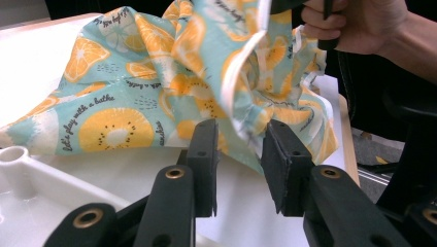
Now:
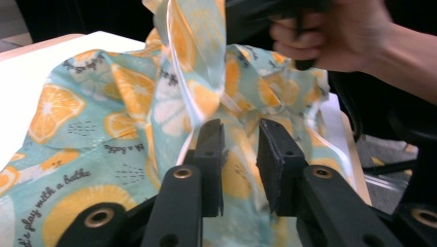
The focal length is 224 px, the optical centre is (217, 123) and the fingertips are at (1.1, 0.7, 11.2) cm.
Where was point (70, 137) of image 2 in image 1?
[99, 73]
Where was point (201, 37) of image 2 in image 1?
out of view
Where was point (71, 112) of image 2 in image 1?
[99, 57]
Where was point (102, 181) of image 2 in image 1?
[123, 105]
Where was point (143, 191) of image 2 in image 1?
[156, 115]
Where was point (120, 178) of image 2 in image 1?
[137, 104]
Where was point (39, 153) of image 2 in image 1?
[73, 89]
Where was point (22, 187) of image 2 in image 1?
[62, 104]
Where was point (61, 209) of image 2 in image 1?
[92, 121]
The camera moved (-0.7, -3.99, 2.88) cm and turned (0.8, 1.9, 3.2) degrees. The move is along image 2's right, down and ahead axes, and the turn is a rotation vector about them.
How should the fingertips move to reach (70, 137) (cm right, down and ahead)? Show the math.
Same point in image 1: (99, 73)
Lens distortion: small
Corrected for the turn = (99, 73) rotated by (-0.8, -1.9, -3.2) degrees = (87, 82)
Shift in y = 82 - 137 = -55 px
Pixels from centre = 82 - 123 = -41 px
Depth = (focal length * move down - pixels from centre * move ahead) / shift = (224 * (-3.99) - (-41) * 2.88) / (-55) = (-893.76 - (-118.08)) / (-55) = -775.68 / (-55) = 14.1 cm
Right of the camera = (x - centre x) * depth / focal length = (70 - 217) * 14.1 / 224 = -9.3 cm
Down from the camera = (y - centre y) * depth / focal length = (137 - 123) * 14.1 / 224 = 0.9 cm
From the fingertips = (right, down, depth) - fingertips = (-9.3, 0.9, 14.1) - (1.1, 0.7, 11.2) = (-10.4, 0.2, 2.9) cm
Would the fingertips close on that exact spot? no
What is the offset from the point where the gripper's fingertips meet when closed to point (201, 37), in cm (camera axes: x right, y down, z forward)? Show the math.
Same point in image 1: out of view, so can't triangulate
Estimated depth ≈ 10.6 cm
Right of the camera = (x - centre x) * depth / focal length = (201 - 217) * 10.6 / 224 = -0.8 cm
Down from the camera = (y - centre y) * depth / focal length = (37 - 123) * 10.6 / 224 = -4.1 cm
From the fingertips = (right, down, depth) - fingertips = (-0.8, -4.1, 10.6) - (1.1, 0.7, 11.2) = (-1.9, -4.8, -0.6) cm
Would the fingertips close on that exact spot? no
